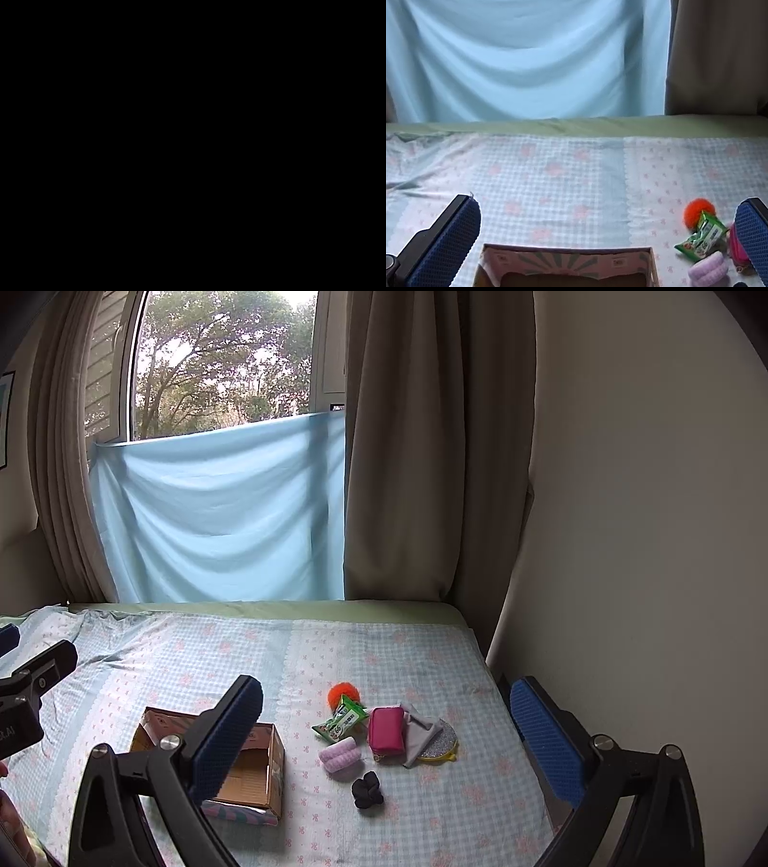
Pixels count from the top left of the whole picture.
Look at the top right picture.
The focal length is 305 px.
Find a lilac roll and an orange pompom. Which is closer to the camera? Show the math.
Lilac roll: pixel (708, 268), depth ≈ 50.4 cm
Orange pompom: pixel (697, 208), depth ≈ 62.1 cm
Depths: 50.4 < 62.1
Closer to the camera: lilac roll
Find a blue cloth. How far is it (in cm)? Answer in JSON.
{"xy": [520, 27], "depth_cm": 105.9}
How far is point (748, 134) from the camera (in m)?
0.906
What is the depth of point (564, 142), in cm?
89.4
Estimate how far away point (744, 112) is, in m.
1.001
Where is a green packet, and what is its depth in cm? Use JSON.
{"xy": [702, 237], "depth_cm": 56.6}
